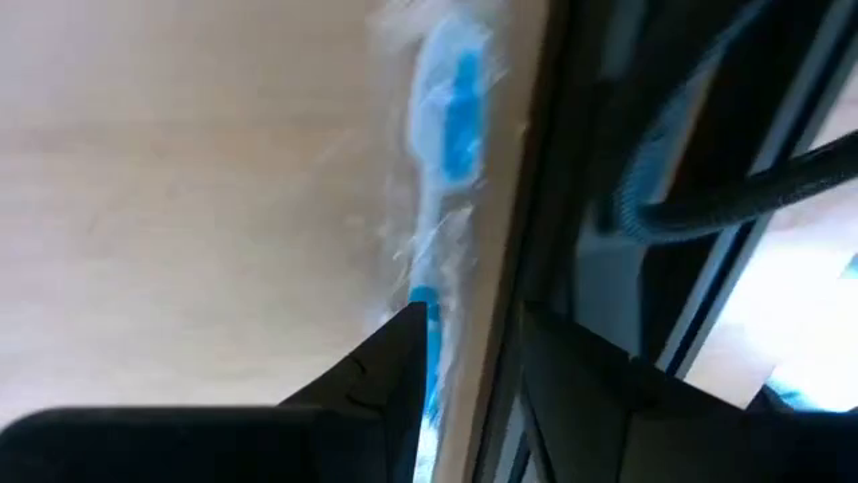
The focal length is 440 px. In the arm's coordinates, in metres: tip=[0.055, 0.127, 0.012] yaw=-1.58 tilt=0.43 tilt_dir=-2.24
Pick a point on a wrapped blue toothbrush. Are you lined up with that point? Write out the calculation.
Wrapped blue toothbrush: pixel (449, 121)
Going straight down, the gripper lands at: (443, 270)
Gap right in the image ≈ 0.002 m
Gap up in the image ≈ 0.043 m
Image right, in the arm's axes = (cos(yaw), sin(yaw)) = (cos(-1.58), sin(-1.58)) = (-0.009, -1.000)
Image up, in the arm's axes = (-sin(yaw), cos(yaw)) = (1.000, -0.009)
Move = gap right × image right + gap up × image up = 0.002 × (-0.009, -1.000) + 0.043 × (1.000, -0.009) = (0.043, -0.002) m
New position = tip + move = (0.055, 0.127) + (0.043, -0.002) = (0.098, 0.125) m
Length of the move = √(0.043² + (-0.002)²) = 0.043 m
Lined up (within 0.02 m)? 0.043 ≥ 0.02, so no
